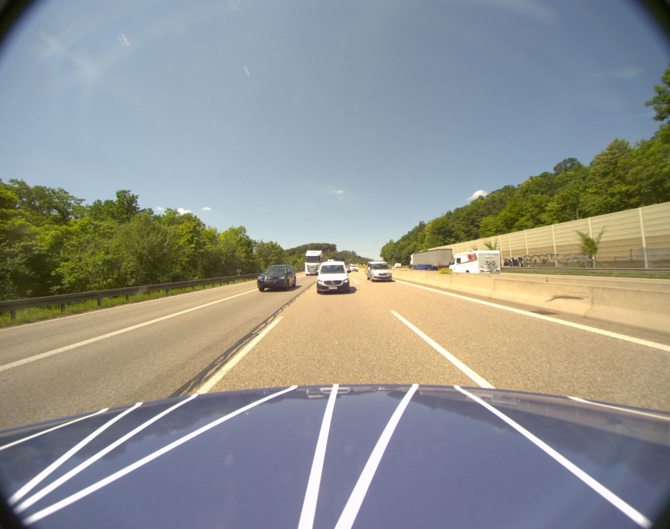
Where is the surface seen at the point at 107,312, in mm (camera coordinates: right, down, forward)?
(-9309, 1833, 9576)

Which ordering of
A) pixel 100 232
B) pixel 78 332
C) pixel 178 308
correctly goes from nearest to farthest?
pixel 78 332, pixel 178 308, pixel 100 232

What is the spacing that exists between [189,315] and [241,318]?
2260mm

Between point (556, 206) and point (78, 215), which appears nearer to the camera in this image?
point (78, 215)

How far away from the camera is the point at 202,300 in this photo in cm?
1226

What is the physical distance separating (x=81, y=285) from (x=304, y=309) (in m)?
18.8

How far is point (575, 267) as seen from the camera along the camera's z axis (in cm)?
2454

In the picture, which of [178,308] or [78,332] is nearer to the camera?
[78,332]

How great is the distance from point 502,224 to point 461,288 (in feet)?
173

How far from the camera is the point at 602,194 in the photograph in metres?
25.2

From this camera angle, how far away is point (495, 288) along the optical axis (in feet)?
30.5

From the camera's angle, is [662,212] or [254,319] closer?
[254,319]

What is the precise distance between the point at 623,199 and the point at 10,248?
174 ft

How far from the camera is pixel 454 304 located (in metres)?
9.14

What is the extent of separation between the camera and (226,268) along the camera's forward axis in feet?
120

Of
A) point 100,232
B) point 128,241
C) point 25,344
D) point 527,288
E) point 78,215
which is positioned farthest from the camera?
point 78,215

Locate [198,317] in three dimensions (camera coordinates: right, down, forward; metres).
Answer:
(-4.78, 1.74, 8.17)

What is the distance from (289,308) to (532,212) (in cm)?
5351

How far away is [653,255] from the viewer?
1977 cm

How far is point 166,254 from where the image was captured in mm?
22039

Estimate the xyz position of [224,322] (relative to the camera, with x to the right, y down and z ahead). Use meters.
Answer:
(-3.45, 1.71, 7.24)

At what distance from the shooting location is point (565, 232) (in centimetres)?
2704

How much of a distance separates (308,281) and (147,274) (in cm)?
1389
